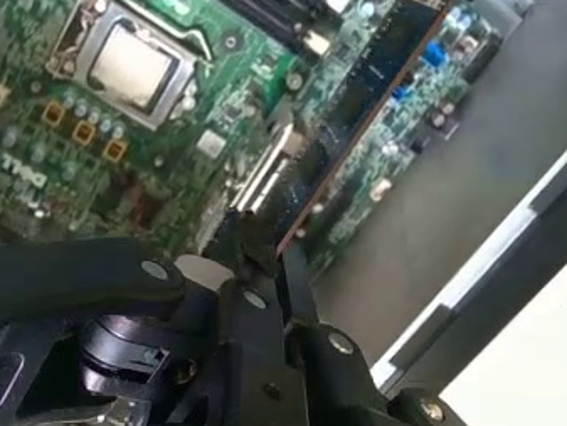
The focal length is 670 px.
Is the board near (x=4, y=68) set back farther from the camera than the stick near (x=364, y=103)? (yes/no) Yes
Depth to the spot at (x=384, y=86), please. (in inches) 5.7 in
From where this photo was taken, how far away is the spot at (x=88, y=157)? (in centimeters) 37.2 cm
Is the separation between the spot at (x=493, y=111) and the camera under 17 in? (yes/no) Yes
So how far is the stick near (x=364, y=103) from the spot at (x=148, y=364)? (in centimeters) 7.6 cm
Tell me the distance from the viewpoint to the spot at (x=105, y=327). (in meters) 0.100 m
